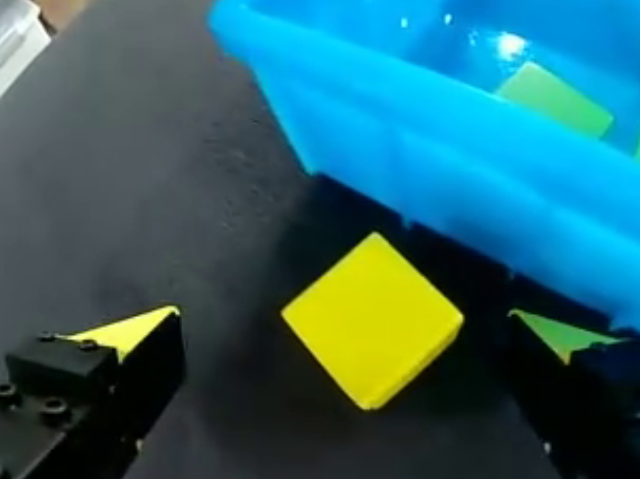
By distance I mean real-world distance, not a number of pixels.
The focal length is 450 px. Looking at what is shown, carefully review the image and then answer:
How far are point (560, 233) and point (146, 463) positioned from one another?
13.6 centimetres

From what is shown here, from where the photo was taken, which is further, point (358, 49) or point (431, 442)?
point (431, 442)

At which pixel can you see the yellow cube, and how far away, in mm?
[374,317], 100 mm

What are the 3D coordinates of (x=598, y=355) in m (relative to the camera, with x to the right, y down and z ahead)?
(0.052, 0.025, 0.071)

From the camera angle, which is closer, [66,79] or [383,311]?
[383,311]

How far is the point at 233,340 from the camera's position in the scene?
0.135 meters

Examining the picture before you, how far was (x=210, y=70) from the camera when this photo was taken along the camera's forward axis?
182 mm

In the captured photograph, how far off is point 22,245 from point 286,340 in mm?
132

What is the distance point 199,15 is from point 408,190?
6.20 inches

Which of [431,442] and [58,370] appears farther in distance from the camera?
[431,442]

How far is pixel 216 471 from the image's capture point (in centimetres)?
12.0

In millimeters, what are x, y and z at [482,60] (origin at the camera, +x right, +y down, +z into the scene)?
(59, -64, 144)

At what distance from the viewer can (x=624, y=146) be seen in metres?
0.120

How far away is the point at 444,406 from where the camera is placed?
114 millimetres

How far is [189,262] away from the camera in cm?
14.9

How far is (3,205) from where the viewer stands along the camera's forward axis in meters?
0.183

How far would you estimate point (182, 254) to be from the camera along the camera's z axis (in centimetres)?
15.0

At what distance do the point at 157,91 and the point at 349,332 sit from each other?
146mm
